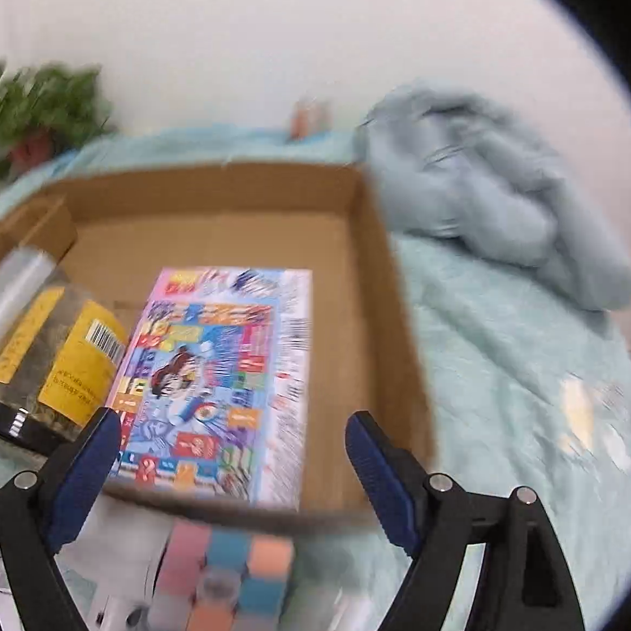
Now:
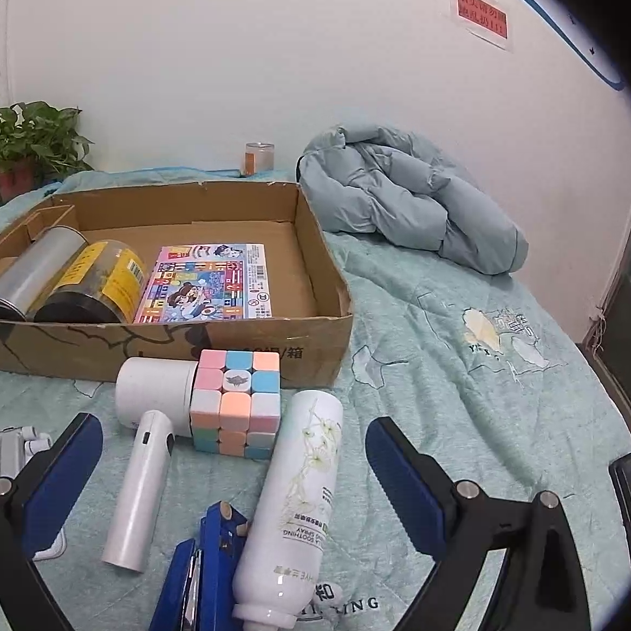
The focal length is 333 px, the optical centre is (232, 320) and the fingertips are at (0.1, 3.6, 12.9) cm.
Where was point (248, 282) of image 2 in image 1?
[276, 355]
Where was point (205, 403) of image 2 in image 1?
[167, 612]
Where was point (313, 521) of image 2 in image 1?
out of view
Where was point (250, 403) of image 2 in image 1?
[231, 627]
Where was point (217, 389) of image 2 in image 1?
[187, 596]
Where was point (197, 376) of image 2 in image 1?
[163, 564]
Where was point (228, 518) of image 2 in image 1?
out of view
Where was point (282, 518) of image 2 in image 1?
out of view
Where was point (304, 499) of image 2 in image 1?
out of view
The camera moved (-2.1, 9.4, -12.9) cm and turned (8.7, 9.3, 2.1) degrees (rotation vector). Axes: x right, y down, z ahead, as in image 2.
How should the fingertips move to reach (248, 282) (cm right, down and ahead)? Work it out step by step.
Same point in image 1: (276, 355)
Lens distortion: small
With the camera's turn undone = (276, 355) rotated by (-8.7, -9.3, -2.1) degrees = (224, 406)
Shift in y = 406 − 282 = 124 px
Pixels from centre = 406 − 320 = 86 px
Depth = (focal length × move down − pixels from centre × move ahead) ÷ shift = (333 × 9.4 − 86 × (-12.9)) ÷ 124 = (3130.2 − (-1109.4)) ÷ 124 = 4239.6 ÷ 124 = 34.2 cm
Right of the camera = (x − centre x) × depth ÷ focal length = (248 − 232) × 34.2 ÷ 333 = 1.6 cm
Down from the camera = (y − centre y) × depth ÷ focal length = (282 − 320) × 34.2 ÷ 333 = -3.9 cm
From the fingertips = (right, down, depth) − fingertips = (1.6, -3.9, 34.2) − (0.1, 3.6, 12.9) = (1.5, -7.5, 21.3) cm
Is that point where the fingertips would close? no
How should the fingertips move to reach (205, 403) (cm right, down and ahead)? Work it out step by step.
Same point in image 1: (167, 612)
Lens distortion: too large to triangulate
Depth ≈ 20.6 cm
Right of the camera = (x − centre x) × depth ÷ focal length = (205 − 232) × 20.6 ÷ 333 = -1.7 cm
Down from the camera = (y − centre y) × depth ÷ focal length = (403 − 320) × 20.6 ÷ 333 = 5.1 cm
From the fingertips = (right, down, depth) − fingertips = (-1.7, 5.1, 20.6) − (0.1, 3.6, 12.9) = (-1.8, 1.5, 7.7) cm
Is that point where the fingertips would close? no
